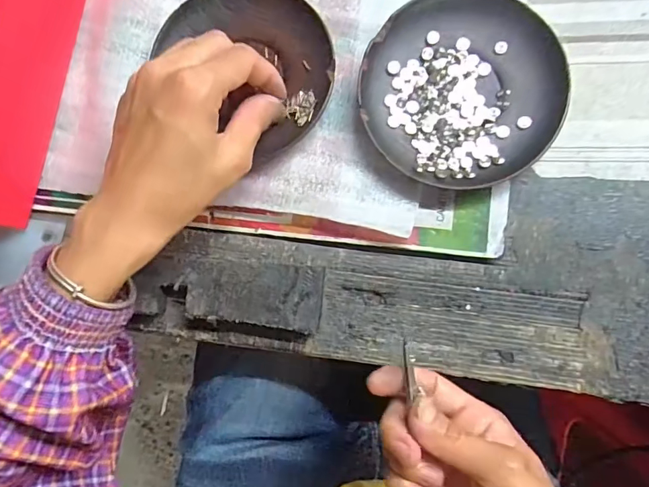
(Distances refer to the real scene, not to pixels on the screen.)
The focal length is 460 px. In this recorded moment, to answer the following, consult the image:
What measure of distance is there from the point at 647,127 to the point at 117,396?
0.345 metres

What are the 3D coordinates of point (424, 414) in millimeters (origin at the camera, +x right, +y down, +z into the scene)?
(52, 89, 240)

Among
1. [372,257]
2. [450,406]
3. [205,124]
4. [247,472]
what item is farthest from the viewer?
[247,472]

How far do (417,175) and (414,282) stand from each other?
67mm

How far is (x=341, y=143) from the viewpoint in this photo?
0.957 ft

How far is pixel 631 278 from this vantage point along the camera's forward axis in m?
0.267

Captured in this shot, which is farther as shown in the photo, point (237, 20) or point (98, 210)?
point (237, 20)

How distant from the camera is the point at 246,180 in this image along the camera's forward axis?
299mm

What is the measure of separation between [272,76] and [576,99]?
0.186 metres

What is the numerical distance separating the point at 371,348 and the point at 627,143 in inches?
7.71

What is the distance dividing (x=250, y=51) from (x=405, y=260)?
152 mm

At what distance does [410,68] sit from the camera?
0.914 feet

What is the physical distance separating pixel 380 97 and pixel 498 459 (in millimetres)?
207

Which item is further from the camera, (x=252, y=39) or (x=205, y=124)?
(x=252, y=39)

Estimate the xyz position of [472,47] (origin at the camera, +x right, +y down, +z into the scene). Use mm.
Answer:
(90, -119, 278)

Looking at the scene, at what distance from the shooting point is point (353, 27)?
293mm

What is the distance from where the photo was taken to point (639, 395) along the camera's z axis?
0.261 meters

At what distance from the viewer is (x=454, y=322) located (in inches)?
11.07

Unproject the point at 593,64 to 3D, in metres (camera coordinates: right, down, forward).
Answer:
(0.165, -0.110, 0.281)

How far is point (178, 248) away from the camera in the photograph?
0.998ft

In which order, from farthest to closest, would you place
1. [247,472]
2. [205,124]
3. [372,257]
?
[247,472]
[372,257]
[205,124]

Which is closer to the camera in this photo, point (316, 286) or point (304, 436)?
point (316, 286)

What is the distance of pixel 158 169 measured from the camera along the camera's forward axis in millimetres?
227
